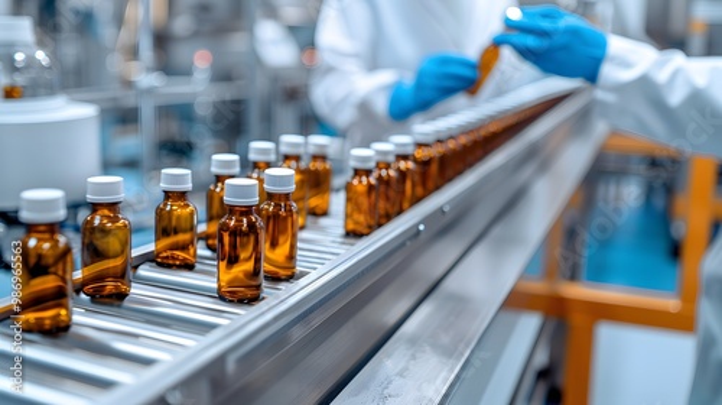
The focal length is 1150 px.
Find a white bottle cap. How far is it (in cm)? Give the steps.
Location: (42, 206)
Edge pixels: (20, 207), (64, 204)
Size in the image = √((64 − 20)² + (207 − 204)²) = 44 px
Actual size ≈ 2.9 cm
Depth = focal length × actual size / size in the image = 1150 × 2.9 / 44 = 75.8 cm
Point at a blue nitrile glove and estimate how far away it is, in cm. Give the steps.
Location: (556, 41)
Edge pixels: (506, 22), (602, 60)
Size in the image = √((602 − 506)² + (60 − 22)²) = 103 px
Actual size ≈ 13.1 cm
Depth = focal length × actual size / size in the image = 1150 × 13.1 / 103 = 146.3 cm
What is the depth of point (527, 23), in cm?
144.1
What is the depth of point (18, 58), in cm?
129.5
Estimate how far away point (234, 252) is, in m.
0.870
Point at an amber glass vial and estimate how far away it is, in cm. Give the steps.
Location: (45, 263)
Edge pixels: (42, 188), (46, 333)
Size in the image = √((46 − 42)² + (333 − 188)²) = 145 px
Actual size ≈ 9.8 cm
Depth = focal length × actual size / size in the image = 1150 × 9.8 / 145 = 77.7 cm
